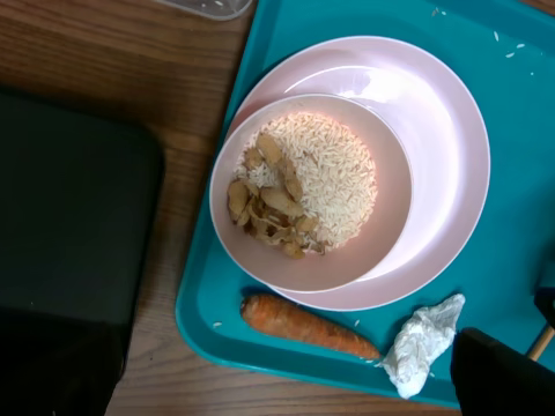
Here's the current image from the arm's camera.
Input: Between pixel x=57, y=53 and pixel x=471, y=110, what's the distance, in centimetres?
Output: 26.9cm
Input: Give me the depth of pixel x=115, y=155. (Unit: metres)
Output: 0.247m
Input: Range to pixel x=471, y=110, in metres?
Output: 0.249m
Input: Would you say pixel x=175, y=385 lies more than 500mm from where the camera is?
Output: no
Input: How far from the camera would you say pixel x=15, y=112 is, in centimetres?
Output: 23.5cm
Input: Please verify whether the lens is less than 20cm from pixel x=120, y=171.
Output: no
